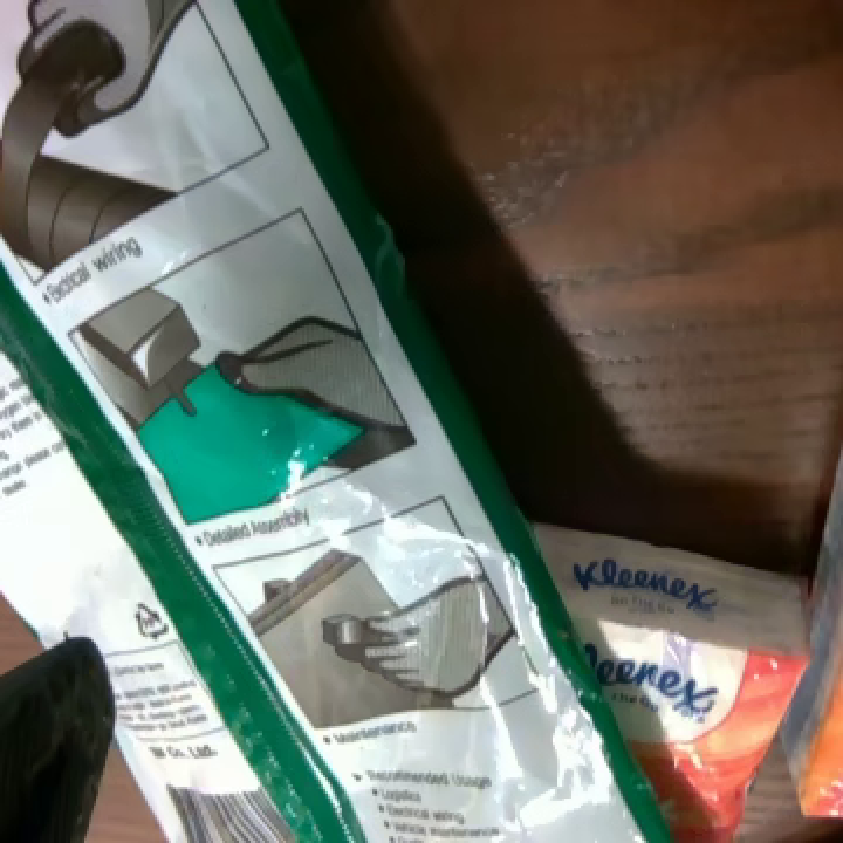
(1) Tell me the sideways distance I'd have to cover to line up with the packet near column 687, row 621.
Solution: 1.4 in to the right
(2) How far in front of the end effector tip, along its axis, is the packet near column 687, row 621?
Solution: 1.2 in
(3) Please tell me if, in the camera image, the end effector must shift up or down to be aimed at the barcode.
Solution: down
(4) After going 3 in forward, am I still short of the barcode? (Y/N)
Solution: N
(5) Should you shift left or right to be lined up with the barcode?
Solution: left
